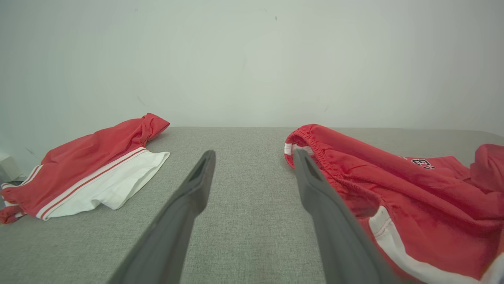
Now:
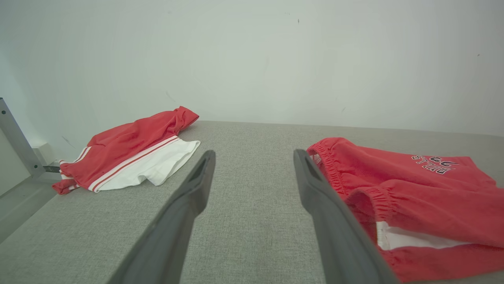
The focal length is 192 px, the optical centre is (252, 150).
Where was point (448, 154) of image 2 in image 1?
[432, 154]
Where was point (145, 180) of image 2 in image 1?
[100, 204]
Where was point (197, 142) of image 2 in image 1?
[166, 153]
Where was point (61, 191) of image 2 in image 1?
[6, 220]
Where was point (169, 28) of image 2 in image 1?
[137, 27]
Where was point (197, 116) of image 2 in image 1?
[167, 123]
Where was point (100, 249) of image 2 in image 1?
out of view
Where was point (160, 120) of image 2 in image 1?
[124, 130]
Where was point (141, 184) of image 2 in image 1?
[97, 208]
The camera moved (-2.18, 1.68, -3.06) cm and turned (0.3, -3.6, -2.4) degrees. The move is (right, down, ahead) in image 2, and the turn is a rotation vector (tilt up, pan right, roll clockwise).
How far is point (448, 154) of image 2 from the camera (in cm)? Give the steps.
In image 1: (432, 154)
Lens distortion: too large to triangulate
Depth ≈ 35.7 cm
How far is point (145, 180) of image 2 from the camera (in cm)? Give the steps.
In image 1: (100, 204)
Lens distortion: too large to triangulate
Depth ≈ 28.5 cm
